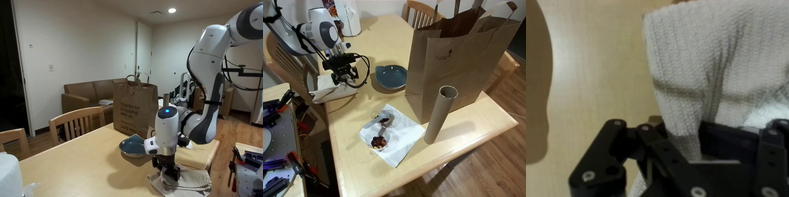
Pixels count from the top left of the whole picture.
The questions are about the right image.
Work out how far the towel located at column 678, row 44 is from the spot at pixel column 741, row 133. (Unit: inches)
approximately 2.6 inches
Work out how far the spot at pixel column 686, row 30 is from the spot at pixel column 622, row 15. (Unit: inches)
approximately 2.2 inches
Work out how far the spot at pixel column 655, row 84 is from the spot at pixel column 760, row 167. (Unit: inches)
approximately 3.0 inches
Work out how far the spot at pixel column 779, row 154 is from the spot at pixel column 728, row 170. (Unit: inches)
approximately 0.9 inches
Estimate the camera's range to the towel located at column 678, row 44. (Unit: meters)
approximately 0.129 meters
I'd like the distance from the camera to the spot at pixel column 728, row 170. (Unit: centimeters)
approximately 9.1 centimeters
